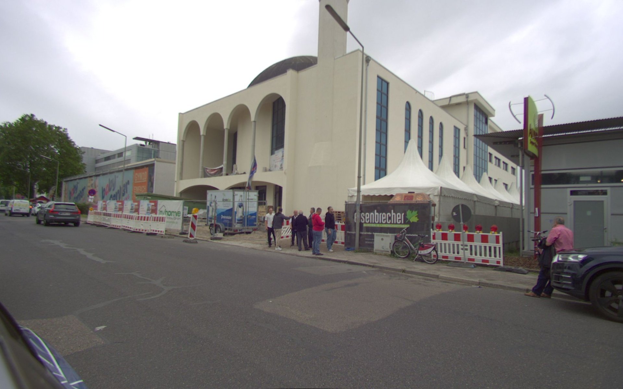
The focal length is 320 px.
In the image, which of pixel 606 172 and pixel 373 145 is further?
pixel 373 145

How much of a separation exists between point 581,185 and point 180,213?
19.4m

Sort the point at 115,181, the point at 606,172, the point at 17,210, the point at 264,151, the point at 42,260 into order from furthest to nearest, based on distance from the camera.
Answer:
1. the point at 115,181
2. the point at 17,210
3. the point at 264,151
4. the point at 606,172
5. the point at 42,260

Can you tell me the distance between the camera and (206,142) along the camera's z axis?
37.9 m

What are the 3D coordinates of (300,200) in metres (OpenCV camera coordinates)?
(-0.45, 0.47, 23.41)

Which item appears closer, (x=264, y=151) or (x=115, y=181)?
(x=264, y=151)

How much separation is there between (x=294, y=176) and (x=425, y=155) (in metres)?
12.3

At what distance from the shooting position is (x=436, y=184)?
15.3 m

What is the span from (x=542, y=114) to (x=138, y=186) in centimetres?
4434

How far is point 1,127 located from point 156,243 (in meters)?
82.0

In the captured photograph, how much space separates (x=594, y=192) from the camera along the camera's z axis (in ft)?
39.9

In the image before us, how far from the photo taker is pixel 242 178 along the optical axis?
90.6 feet

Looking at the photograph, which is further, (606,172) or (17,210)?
(17,210)

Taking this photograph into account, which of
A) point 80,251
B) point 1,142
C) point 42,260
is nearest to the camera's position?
point 42,260

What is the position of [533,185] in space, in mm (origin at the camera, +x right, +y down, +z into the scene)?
(9411, -333, 13451)

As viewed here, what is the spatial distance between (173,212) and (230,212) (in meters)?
4.41

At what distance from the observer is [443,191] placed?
47.9 ft

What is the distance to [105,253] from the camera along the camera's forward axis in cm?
973

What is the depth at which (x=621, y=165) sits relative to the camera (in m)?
11.7

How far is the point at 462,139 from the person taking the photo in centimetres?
3589

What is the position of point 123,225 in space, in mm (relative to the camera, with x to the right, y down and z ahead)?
(-11678, 1984, 20657)

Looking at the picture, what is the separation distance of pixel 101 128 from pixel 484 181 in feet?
118

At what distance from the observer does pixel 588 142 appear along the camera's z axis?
487 inches
